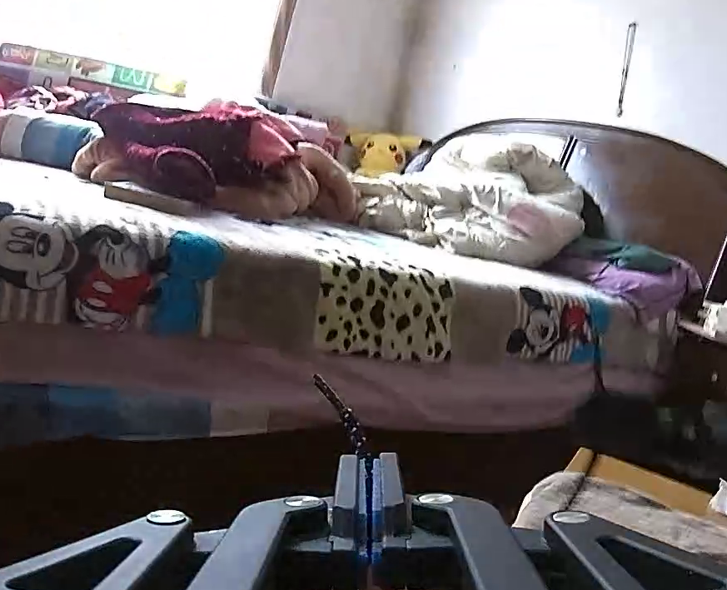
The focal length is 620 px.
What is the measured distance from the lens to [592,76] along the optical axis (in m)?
2.208

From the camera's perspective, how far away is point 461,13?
283.5 centimetres

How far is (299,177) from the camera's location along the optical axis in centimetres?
138.8

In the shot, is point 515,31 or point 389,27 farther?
point 389,27

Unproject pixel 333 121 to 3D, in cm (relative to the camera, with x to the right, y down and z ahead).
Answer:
(-14.8, -86.1, 300.5)

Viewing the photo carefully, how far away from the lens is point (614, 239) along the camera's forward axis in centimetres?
191.2

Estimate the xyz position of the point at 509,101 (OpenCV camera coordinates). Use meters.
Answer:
(0.624, -0.834, 2.547)

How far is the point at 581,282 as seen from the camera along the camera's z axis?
161.2cm

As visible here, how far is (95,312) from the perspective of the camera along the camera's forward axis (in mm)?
756

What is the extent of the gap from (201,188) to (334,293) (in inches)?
12.91

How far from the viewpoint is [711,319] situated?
146.0cm

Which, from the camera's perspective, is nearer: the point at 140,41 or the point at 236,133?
the point at 236,133

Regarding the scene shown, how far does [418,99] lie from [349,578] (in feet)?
10.234

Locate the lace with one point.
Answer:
[346,419]

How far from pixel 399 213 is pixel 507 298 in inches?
19.77

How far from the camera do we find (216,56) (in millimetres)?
2624

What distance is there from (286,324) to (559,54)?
77.97 inches

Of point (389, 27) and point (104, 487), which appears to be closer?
point (104, 487)

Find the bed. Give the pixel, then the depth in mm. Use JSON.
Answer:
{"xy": [223, 299], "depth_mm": 869}
